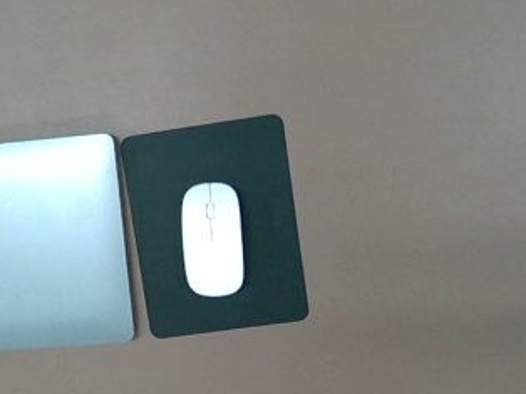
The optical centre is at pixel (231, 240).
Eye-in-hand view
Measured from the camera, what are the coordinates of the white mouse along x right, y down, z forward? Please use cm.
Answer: (-1.7, 1.0, 63.3)
